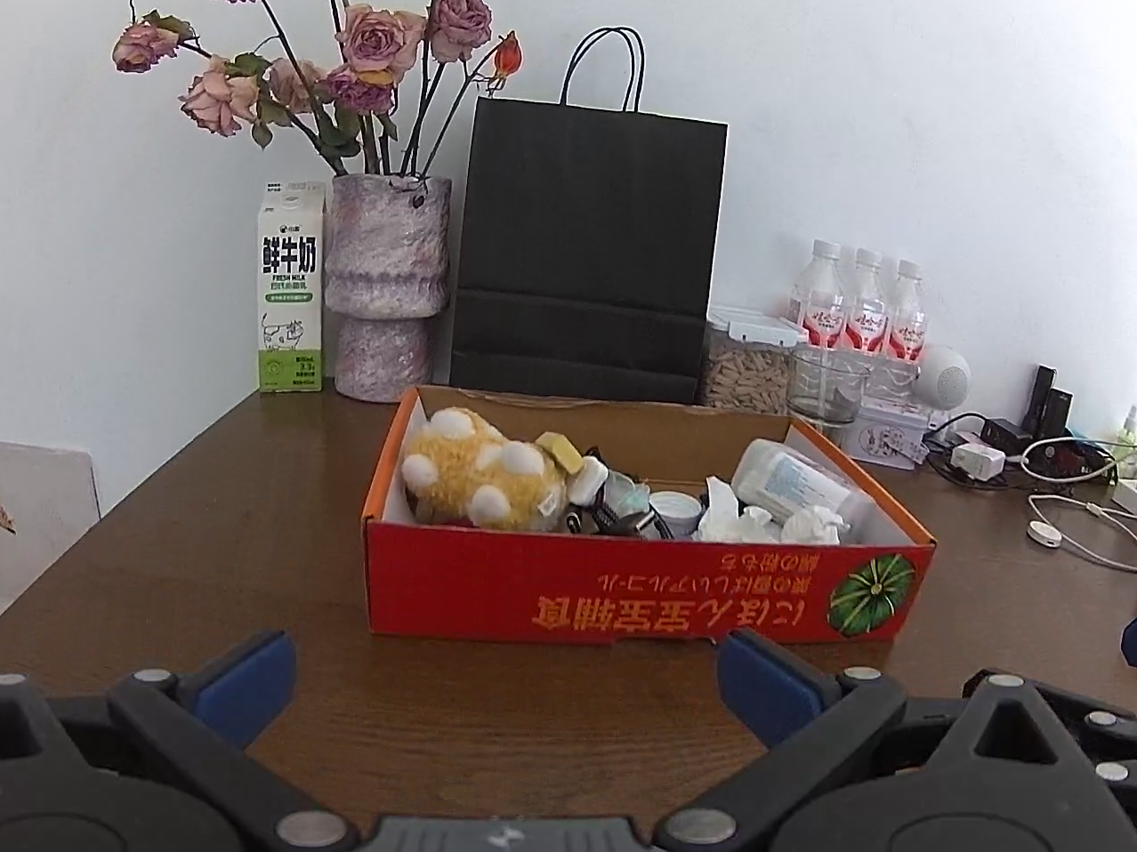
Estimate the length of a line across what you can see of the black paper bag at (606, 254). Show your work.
Real size ≈ 24.9 cm
Edges: (461, 241), (713, 265)
Size in pixels = √((713 − 461)² + (265 − 241)²) = 253 px
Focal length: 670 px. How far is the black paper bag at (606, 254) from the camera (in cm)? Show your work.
Distance from the camera = focal length × real size / size in pixels = 670 × 24.9 / 253 = 65.9 cm
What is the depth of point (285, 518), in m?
0.455
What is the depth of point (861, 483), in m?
0.424
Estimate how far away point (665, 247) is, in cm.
61.3
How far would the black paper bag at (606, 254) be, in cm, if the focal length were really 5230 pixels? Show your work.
Distance from the camera = focal length × real size / size in pixels = 5230 × 24.9 / 253 = 514.7 cm
